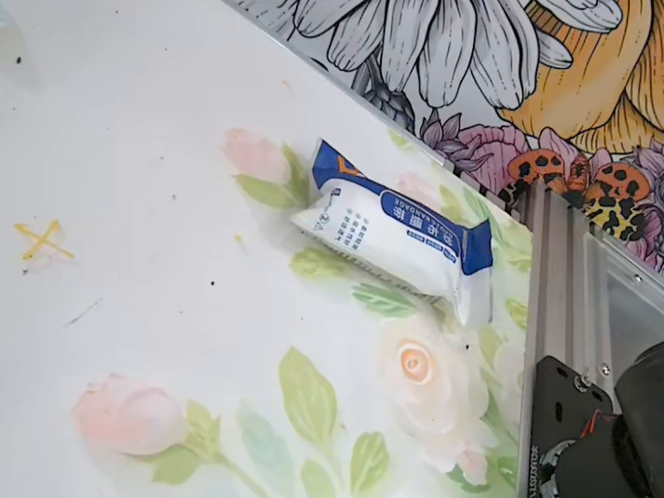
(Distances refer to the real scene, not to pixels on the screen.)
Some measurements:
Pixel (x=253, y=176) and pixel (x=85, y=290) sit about 13 centimetres from each other.
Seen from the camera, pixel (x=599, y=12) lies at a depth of 49 centimetres.
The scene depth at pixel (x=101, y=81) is 40 centimetres.
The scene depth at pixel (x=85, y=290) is 32 centimetres.
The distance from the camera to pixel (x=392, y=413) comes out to 35 centimetres.
